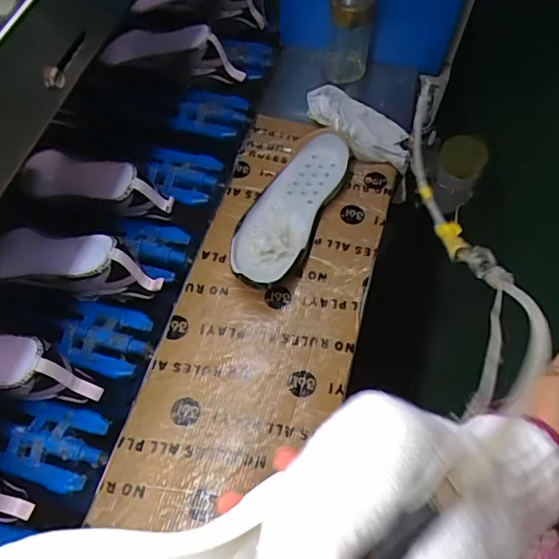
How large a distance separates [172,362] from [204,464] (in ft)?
0.414

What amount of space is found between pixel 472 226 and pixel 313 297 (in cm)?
44.9

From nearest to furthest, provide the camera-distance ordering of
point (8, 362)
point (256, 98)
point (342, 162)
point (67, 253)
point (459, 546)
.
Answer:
1. point (459, 546)
2. point (8, 362)
3. point (67, 253)
4. point (342, 162)
5. point (256, 98)

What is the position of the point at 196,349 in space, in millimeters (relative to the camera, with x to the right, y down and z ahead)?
(-101, 85, 633)

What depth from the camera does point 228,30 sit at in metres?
0.948

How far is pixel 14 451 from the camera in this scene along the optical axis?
1.976 feet

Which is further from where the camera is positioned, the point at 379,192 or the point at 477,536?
the point at 379,192

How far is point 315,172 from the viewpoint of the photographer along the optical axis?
2.414 ft

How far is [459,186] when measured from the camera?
2.836 ft

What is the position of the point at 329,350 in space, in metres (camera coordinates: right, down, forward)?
(0.062, 0.088, 0.641)

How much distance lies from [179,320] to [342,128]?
1.184 feet

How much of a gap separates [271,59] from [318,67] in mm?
124

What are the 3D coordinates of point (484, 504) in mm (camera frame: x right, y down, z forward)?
(76, 84, 193)

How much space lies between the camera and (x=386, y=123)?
2.587 feet

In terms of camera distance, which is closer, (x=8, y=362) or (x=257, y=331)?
(x=8, y=362)

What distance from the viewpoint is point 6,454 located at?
0.603 m

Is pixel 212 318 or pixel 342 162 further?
pixel 342 162

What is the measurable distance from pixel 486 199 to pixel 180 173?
0.525 meters

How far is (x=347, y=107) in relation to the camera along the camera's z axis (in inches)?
31.04

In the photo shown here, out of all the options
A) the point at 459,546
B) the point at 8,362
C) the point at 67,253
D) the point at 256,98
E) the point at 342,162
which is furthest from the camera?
the point at 256,98

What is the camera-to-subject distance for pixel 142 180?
2.243ft

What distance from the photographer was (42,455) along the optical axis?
59.9 centimetres

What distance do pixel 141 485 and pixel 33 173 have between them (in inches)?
17.44
